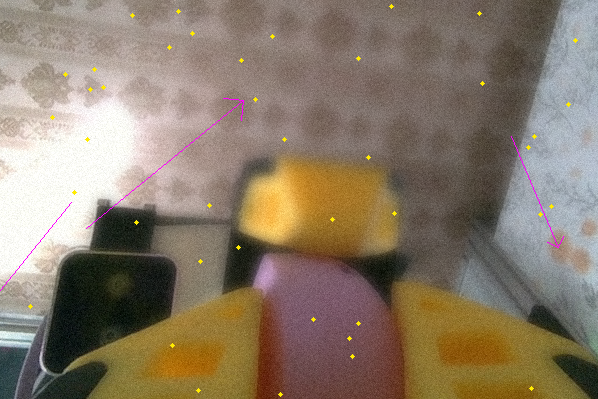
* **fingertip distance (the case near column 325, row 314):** 2 centimeters
